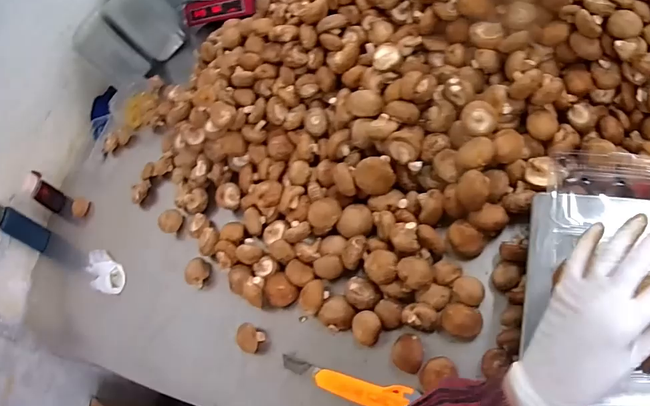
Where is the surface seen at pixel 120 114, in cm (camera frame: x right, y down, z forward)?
(-60.8, -25.9, 106.2)

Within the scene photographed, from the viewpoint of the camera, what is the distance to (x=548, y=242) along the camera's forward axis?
1.042 ft

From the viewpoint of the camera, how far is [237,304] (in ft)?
2.053

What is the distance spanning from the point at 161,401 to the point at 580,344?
1.568 meters

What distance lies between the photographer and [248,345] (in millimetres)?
557

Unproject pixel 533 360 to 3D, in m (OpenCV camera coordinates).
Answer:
(0.134, 0.105, 0.231)

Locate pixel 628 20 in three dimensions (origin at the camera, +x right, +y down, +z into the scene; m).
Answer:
(0.351, -0.251, 0.376)

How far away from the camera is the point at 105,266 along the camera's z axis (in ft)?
2.692

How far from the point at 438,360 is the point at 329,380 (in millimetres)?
140

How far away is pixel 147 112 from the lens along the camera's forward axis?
1013mm

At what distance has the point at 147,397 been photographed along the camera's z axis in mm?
1384

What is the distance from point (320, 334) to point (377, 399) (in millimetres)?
128

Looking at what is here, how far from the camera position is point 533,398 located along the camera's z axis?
219 millimetres

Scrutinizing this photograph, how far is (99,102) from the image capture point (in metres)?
1.200

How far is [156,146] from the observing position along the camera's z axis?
3.225 feet

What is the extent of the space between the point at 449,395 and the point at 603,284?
0.137 meters
